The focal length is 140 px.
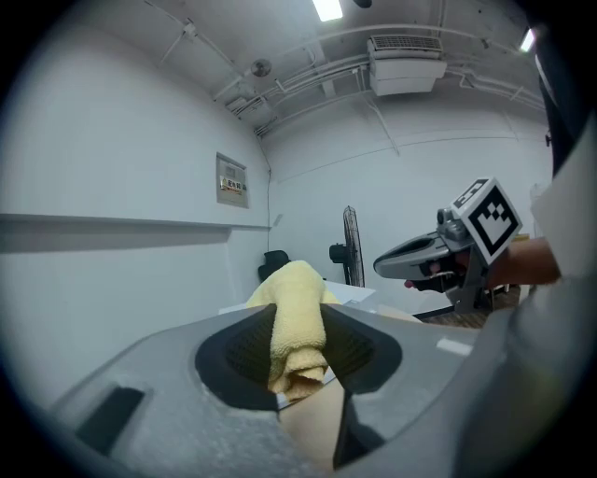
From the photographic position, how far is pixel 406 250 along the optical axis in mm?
193

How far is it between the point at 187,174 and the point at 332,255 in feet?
4.555

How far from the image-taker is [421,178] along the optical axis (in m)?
1.264

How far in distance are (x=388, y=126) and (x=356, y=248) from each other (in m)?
1.701

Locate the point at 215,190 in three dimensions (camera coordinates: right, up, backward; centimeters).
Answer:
(-76.2, 42.3, -116.9)

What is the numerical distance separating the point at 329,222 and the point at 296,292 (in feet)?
5.483

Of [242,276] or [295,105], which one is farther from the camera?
[295,105]

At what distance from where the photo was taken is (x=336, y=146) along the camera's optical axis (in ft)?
5.426

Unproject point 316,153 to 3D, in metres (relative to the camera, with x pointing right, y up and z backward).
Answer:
(0.256, 1.136, -1.761)

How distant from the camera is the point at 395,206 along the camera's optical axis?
140.1 centimetres

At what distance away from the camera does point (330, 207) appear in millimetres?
1703

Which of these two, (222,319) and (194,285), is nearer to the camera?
(222,319)

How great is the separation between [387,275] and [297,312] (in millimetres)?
163

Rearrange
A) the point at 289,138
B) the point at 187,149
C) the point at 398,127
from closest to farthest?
the point at 187,149, the point at 398,127, the point at 289,138

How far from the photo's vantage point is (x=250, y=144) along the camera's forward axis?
1.748m

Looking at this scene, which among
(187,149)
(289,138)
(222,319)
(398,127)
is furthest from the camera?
(289,138)

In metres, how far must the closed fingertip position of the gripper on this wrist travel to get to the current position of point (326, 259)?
1.664

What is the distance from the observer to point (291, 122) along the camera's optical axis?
1.886m

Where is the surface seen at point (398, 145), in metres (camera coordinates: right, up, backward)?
(1.251, 1.134, -1.346)

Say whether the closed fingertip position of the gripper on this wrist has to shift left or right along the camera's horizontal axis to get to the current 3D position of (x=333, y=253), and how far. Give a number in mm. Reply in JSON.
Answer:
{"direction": "right", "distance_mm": 298}

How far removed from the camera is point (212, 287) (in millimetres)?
1112

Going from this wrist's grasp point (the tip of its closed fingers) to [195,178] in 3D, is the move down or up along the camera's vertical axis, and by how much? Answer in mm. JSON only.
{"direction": "up", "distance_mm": 532}

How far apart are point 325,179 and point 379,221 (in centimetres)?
84.6

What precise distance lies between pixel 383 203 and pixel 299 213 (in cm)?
104.6

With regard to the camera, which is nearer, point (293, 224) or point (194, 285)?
point (194, 285)

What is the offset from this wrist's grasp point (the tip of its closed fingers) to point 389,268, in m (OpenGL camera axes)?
(0.120, 0.008, -0.064)

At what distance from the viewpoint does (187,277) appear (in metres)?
0.922
